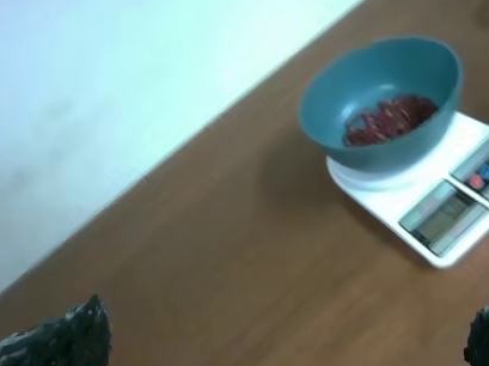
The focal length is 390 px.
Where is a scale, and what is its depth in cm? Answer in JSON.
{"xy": [442, 200], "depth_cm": 38.3}
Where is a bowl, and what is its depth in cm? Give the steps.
Position in the image: (410, 63)
Edge pixels: (330, 156), (443, 43)
Apparent span = sqrt((443 - 330)^2 + (156 - 43)^2) = 160 px
Real span ≈ 16.8 cm
Distance = focal length * real span / apparent span = 390 * 16.8 / 160 = 41.0 cm
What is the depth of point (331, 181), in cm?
48.8
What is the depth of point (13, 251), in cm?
63.0
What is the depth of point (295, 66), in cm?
69.3
